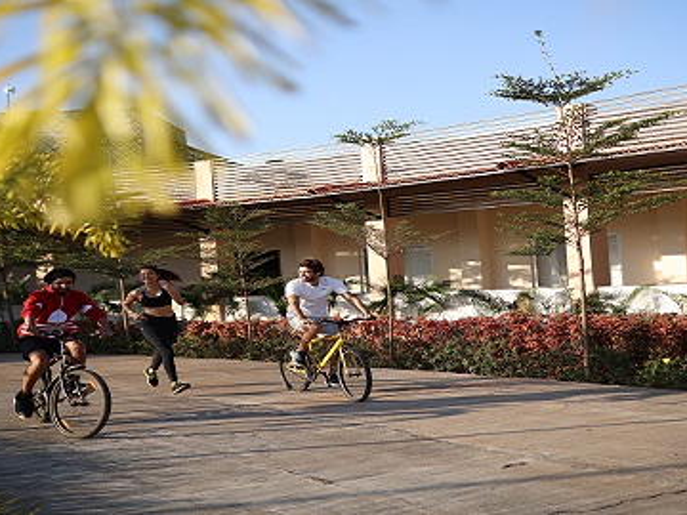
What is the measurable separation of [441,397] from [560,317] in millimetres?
4313

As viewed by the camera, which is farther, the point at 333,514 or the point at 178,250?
the point at 178,250

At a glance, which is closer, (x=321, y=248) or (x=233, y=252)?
(x=233, y=252)

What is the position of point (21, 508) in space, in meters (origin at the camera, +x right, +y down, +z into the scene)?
(-1.99, 1.56, 6.93)

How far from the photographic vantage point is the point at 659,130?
17.9 meters

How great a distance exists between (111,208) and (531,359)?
42.3 ft

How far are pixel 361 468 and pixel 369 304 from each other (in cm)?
1304

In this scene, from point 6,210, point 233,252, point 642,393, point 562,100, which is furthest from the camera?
point 233,252

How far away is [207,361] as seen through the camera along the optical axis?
18.3m

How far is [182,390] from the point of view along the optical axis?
1291cm

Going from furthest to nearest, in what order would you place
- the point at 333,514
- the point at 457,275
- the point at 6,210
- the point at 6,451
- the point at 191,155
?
the point at 457,275
the point at 6,451
the point at 333,514
the point at 6,210
the point at 191,155

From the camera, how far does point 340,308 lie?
2223 cm

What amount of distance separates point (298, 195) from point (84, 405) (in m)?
12.6

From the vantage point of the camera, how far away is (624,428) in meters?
9.04

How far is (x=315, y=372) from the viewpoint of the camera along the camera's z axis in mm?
12323

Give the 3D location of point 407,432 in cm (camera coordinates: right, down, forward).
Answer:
(55, 150, 939)

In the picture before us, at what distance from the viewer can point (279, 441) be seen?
917 centimetres

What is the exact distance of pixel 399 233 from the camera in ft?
58.7

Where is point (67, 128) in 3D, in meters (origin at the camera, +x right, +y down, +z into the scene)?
(-0.27, -0.12, 1.08)

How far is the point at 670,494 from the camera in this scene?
6543 mm

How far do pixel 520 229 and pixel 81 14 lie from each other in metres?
14.3

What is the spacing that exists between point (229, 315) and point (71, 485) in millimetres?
15506

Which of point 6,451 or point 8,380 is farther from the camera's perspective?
point 8,380
